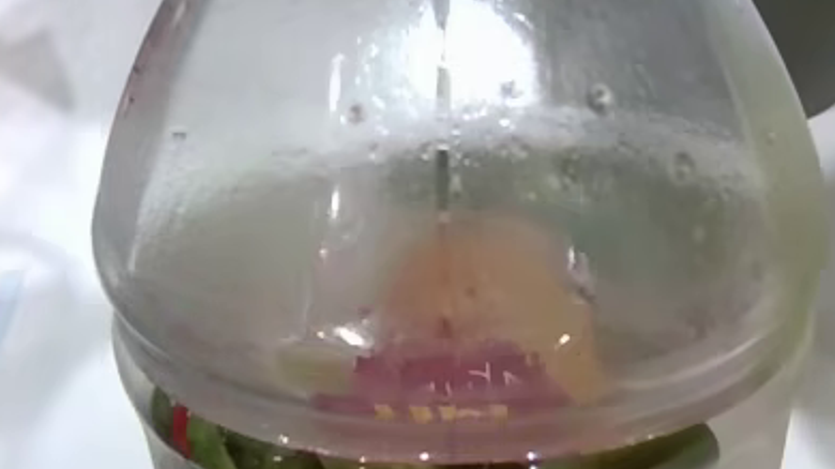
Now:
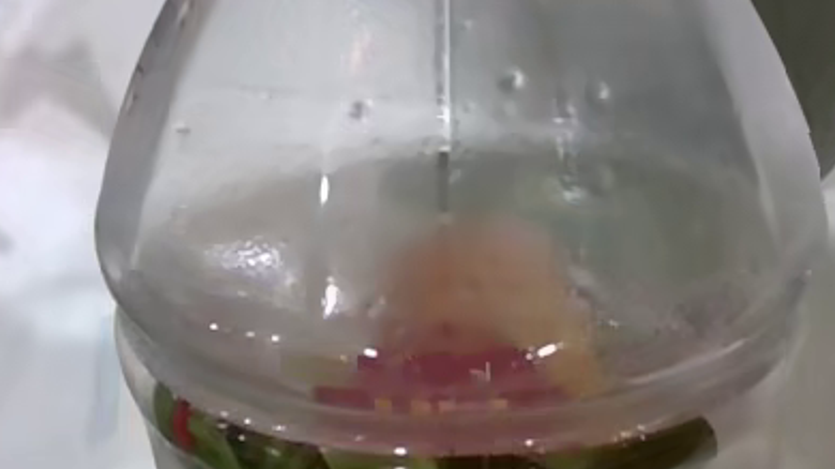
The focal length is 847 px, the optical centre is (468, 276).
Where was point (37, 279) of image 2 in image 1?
out of view
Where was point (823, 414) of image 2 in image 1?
out of view
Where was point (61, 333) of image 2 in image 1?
out of view
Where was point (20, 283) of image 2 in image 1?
out of view
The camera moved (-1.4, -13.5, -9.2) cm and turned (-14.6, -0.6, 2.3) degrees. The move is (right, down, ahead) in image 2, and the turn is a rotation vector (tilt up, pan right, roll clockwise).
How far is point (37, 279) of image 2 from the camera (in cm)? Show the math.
Match in image 1: out of view, so can't triangulate
Estimated depth ~ 56.4 cm
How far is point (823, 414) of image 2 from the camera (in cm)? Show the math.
Match in image 1: out of view, so can't triangulate
Estimated depth ~ 40.2 cm
